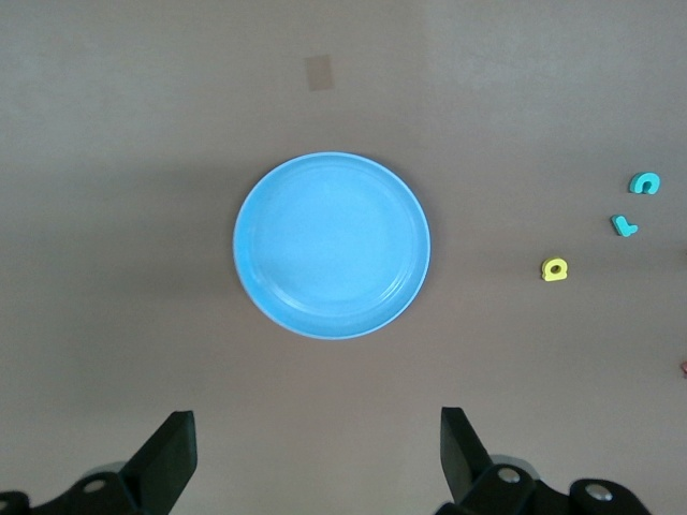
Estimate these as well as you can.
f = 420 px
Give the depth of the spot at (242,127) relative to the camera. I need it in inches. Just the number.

15.9

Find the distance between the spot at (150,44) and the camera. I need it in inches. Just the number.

14.9

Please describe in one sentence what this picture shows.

The picture shows a round blue plate on a plain greyish-beige surface, with a few small colourful letter-like pieces to the right and two black gripper fingers at the bottom edge.

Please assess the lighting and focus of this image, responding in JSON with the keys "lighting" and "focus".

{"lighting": "soft and somewhat dim, with faint shadows", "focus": "generally clear"}

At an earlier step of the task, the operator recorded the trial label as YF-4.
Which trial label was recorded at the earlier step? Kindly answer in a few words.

YF-4

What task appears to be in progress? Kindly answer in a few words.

Possibly moving small pieces onto a plate; uncertain.

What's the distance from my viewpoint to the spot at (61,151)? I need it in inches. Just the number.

16.1

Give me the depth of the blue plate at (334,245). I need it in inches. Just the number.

17.3

